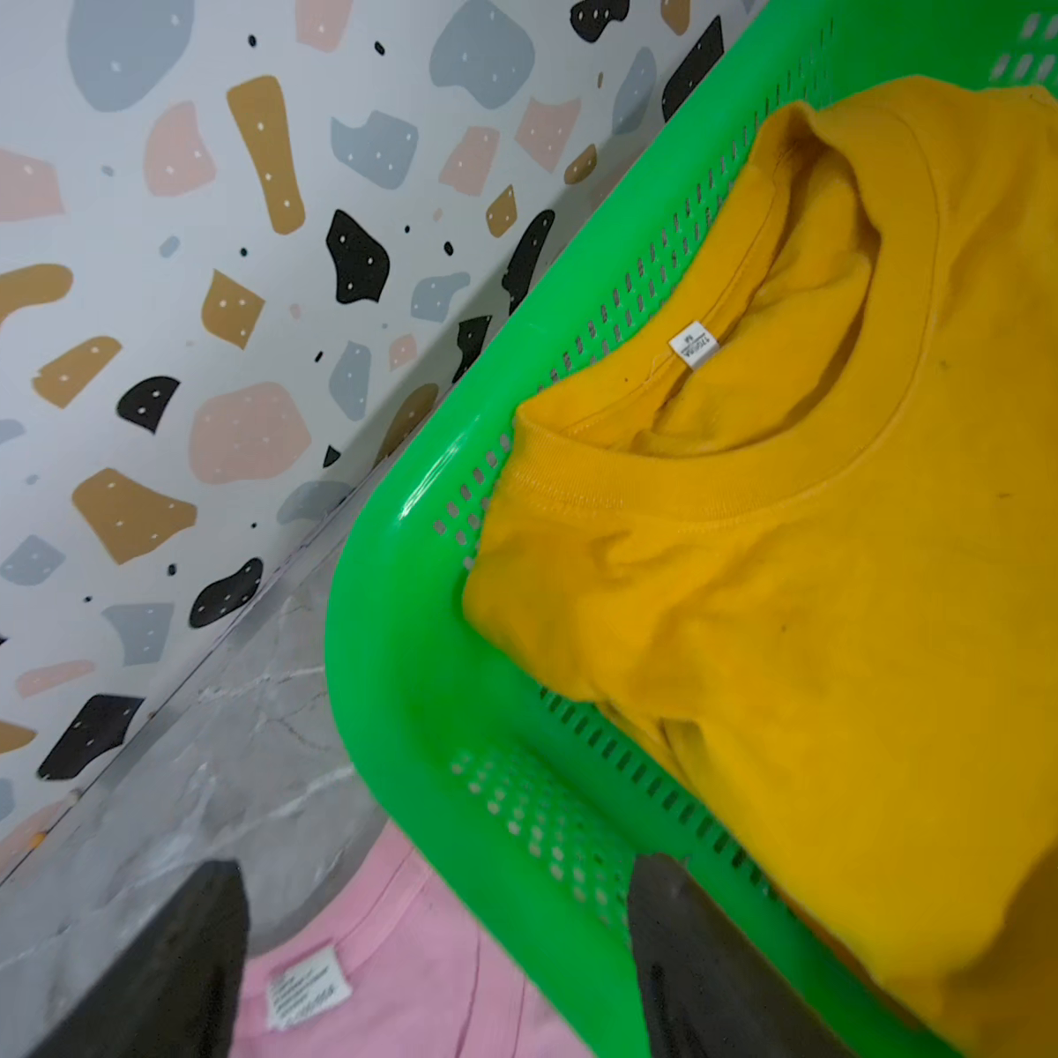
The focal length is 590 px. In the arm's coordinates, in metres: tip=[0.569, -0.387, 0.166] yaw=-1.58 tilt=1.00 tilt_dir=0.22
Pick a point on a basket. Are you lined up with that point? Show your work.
Basket: pixel (402, 639)
Spot straight below the gripper: (519, 882)
Gap right in the image ≈ -0.038 m
Gap up in the image ≈ 0.066 m
Image right, in the arm's axes = (cos(yaw), sin(yaw)) = (cos(-1.58), sin(-1.58)) = (-0.009, -1.000)
Image up, in the arm's axes = (-sin(yaw), cos(yaw)) = (1.000, -0.009)
Move = gap right * image right + gap up * image up = -0.038 * (-0.009, -1.000) + 0.066 * (1.000, -0.009) = (0.066, 0.037) m
Goal = tip + move = (0.569, -0.387) + (0.066, 0.037) = (0.635, -0.350) m
Distance to move = sqrt(0.066^2 + 0.037^2) = 0.076 m
Lined up (within 0.02 m)? 0.076 >= 0.02, so no
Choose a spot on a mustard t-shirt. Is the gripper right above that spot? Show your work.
Mustard t-shirt: pixel (934, 597)
Spot straight below the gripper: (519, 882)
Gap right in the image ≈ 0.117 m
Gap up in the image ≈ 0.068 m
Image right, in the arm's axes = (cos(yaw), sin(yaw)) = (cos(-1.58), sin(-1.58)) = (-0.009, -1.000)
Image up, in the arm's axes = (-sin(yaw), cos(yaw)) = (1.000, -0.009)
Move = gap right * image right + gap up * image up = 0.117 * (-0.009, -1.000) + 0.068 * (1.000, -0.009) = (0.067, -0.118) m
Goal = tip + move = (0.569, -0.387) + (0.067, -0.118) = (0.636, -0.505) m
Distance to move = sqrt(0.067^2 + (-0.118)^2) = 0.136 m
Lined up (within 0.02 m)? 0.136 >= 0.02, so no
